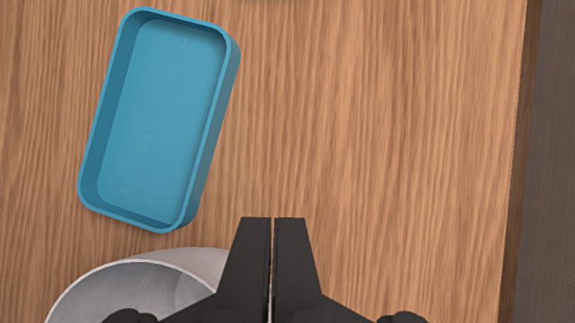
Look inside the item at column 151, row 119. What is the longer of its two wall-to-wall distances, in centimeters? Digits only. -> 12.5
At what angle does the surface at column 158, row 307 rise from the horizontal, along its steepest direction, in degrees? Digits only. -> 77
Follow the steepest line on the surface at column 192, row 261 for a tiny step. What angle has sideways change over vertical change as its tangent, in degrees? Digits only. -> 3
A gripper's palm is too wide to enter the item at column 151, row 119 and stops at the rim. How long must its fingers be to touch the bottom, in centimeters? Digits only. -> 1.8
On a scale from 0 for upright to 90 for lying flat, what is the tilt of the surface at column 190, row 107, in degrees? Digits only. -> 90
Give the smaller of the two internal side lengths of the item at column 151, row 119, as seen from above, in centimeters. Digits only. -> 6.9
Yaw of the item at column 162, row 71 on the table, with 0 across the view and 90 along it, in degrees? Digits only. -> 73
